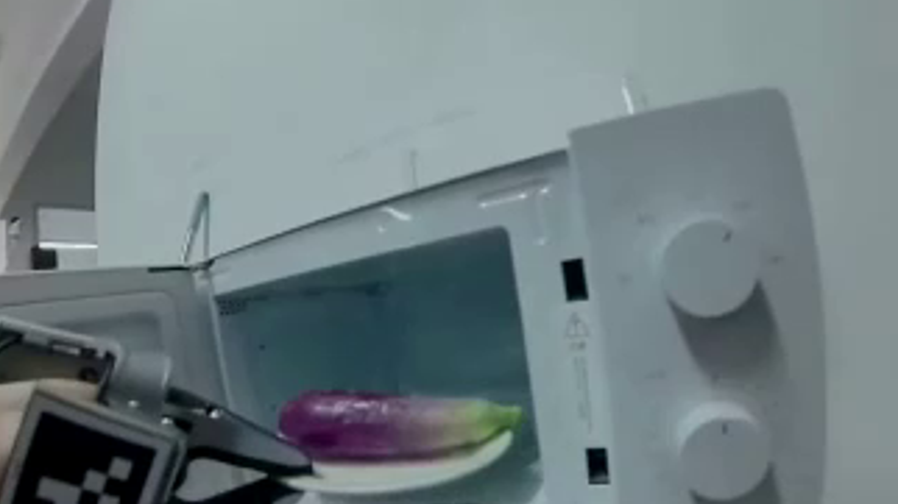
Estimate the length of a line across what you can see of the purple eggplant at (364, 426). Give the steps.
Physical span ≈ 15.4 cm
Opposite edges: (279, 422), (494, 434)
Span in pixels = √((494 − 279)² + (434 − 422)²) = 215 px
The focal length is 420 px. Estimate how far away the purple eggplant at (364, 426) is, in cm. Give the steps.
Depth = focal length × physical span / span in pixels = 420 × 15.4 / 215 = 30.1 cm
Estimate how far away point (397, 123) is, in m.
0.652
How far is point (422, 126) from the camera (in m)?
0.631
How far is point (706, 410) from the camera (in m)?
0.154
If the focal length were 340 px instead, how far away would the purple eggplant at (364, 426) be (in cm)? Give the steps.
Depth = focal length × physical span / span in pixels = 340 × 15.4 / 215 = 24.4 cm
